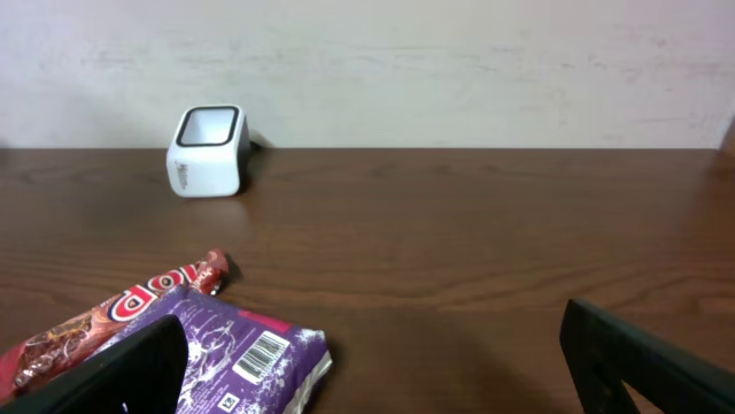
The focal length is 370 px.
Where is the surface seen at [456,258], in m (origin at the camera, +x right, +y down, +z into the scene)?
(0.091, 0.052, 0.369)

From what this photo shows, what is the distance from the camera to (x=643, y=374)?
0.068 m

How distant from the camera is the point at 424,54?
531mm

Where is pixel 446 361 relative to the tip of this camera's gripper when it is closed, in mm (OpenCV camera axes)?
(60, 79, 175)

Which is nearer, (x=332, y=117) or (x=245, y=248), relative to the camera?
(x=245, y=248)

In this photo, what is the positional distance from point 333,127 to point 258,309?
1.153 ft

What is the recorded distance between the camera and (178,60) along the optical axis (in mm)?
547

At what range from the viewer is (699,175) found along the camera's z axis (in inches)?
20.16

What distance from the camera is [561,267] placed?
0.355m

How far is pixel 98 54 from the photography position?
546mm

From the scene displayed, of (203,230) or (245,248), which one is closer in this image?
(245,248)

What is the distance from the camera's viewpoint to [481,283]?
0.338 m

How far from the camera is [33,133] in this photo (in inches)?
24.27

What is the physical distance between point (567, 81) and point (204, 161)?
1.699 feet

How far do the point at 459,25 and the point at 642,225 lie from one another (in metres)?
0.338

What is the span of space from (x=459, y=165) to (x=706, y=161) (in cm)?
37.0

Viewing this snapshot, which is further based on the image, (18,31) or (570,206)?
(18,31)

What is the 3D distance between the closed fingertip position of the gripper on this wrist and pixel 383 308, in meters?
0.226

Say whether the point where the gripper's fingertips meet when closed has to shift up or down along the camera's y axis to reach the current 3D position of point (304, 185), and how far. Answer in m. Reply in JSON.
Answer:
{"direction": "up", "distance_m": 0.061}

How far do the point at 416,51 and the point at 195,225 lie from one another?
37.6 centimetres

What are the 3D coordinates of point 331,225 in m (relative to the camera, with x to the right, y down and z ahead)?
(-0.037, 0.023, 0.420)

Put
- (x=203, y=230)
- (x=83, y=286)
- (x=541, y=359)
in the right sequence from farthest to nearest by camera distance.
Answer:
(x=203, y=230) → (x=83, y=286) → (x=541, y=359)

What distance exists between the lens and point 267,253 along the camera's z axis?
1.247ft

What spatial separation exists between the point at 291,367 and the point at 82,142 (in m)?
0.630

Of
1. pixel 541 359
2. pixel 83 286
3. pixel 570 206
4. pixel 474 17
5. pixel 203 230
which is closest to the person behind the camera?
pixel 541 359

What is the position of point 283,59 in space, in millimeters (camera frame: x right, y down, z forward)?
(-118, -213, 541)

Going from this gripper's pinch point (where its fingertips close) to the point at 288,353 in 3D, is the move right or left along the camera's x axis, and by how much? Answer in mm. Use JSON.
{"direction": "left", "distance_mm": 43}
